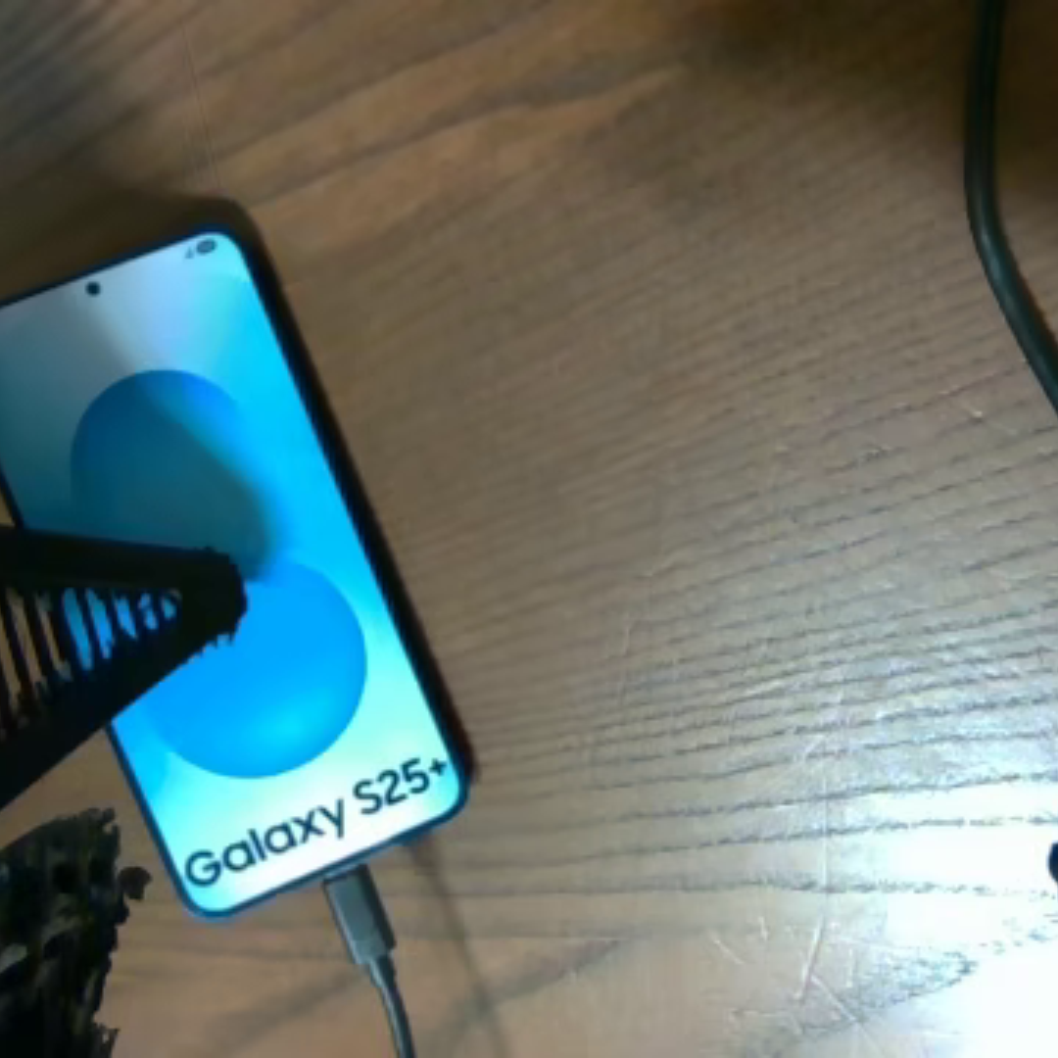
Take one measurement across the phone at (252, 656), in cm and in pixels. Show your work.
Actual size ~ 16.1 cm
Edge pixels: (91, 275), (341, 865)
Size in pixels = sqrt((341 - 91)**2 + (865 - 275)**2) = 641 px
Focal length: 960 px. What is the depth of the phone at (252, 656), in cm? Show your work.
Distance from the camera = focal length * actual size / size in pixels = 960 * 16.1 / 641 = 24.1 cm
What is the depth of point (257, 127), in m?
0.228
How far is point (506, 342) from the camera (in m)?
0.213
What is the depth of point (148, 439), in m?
0.236
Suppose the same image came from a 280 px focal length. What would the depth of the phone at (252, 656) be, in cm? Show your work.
Distance from the camera = focal length * actual size / size in pixels = 280 * 16.1 / 641 = 7.0 cm
